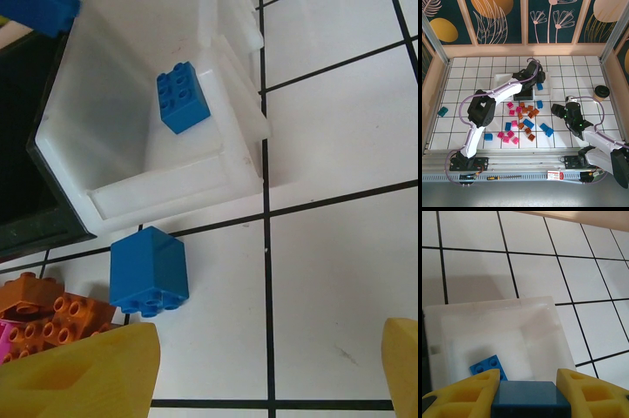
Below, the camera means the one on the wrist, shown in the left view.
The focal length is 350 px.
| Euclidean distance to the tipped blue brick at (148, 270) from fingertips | 113 millimetres. |
